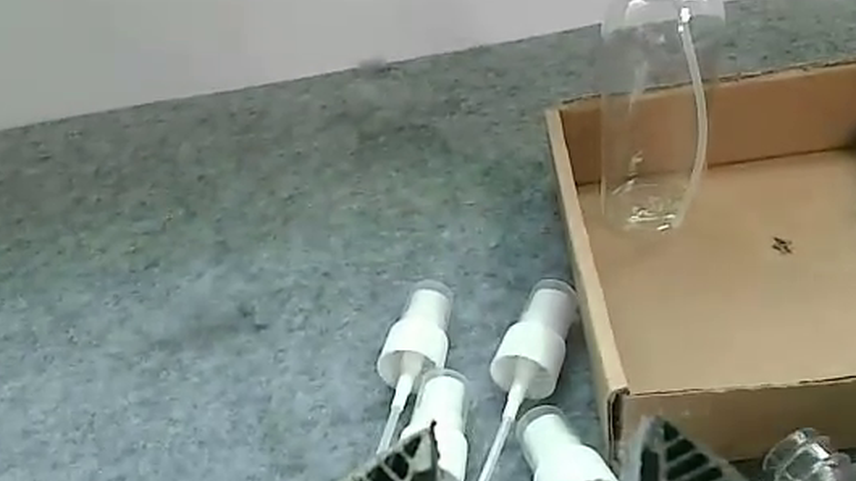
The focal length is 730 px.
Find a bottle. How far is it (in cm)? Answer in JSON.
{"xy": [664, 26], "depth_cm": 24.1}
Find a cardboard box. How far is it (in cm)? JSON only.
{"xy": [819, 292], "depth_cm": 26.4}
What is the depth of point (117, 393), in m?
0.28
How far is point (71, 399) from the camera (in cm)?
28.0
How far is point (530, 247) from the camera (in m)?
0.30
